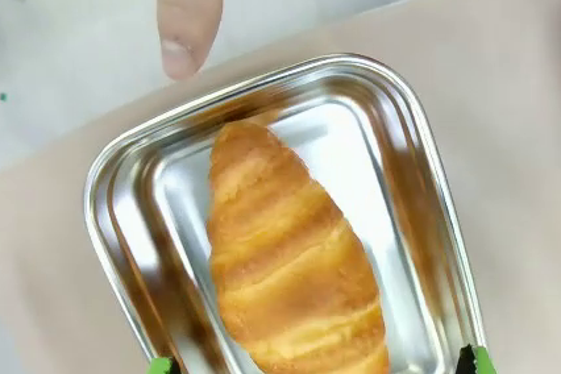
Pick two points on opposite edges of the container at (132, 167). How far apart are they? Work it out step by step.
Real size ≈ 13.0 cm
Edge pixels: (138, 342), (462, 238)
Size in pixels = √((462 − 138)² + (342 − 238)²) = 340 px
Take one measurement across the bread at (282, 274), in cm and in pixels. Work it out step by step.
Real size ≈ 6.2 cm
Edge pixels: (216, 291), (365, 254)
Size in pixels = √((365 − 216)² + (291 − 254)²) = 154 px
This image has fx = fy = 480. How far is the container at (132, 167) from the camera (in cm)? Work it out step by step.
Distance from the camera = focal length × real size / size in pixels = 480 × 13.0 / 340 = 18.4 cm
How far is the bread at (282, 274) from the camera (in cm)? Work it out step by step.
Distance from the camera = focal length × real size / size in pixels = 480 × 6.2 / 154 = 19.3 cm
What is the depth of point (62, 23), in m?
1.018
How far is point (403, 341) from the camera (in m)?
0.238
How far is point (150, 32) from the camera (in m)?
1.029
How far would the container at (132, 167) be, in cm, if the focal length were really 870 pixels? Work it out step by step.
Distance from the camera = focal length × real size / size in pixels = 870 × 13.0 / 340 = 33.3 cm
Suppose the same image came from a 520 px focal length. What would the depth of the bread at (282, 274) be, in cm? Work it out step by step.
Distance from the camera = focal length × real size / size in pixels = 520 × 6.2 / 154 = 20.9 cm
